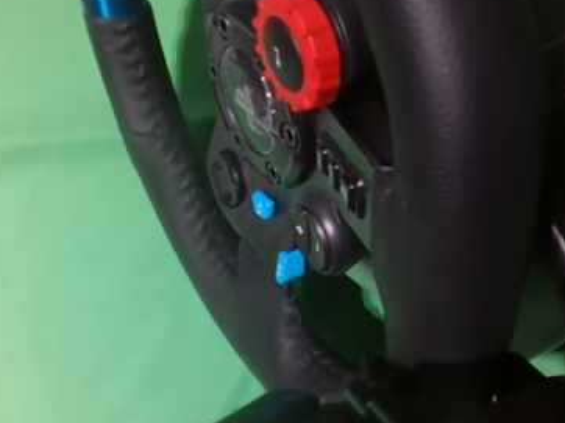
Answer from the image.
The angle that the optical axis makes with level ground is 75 deg.
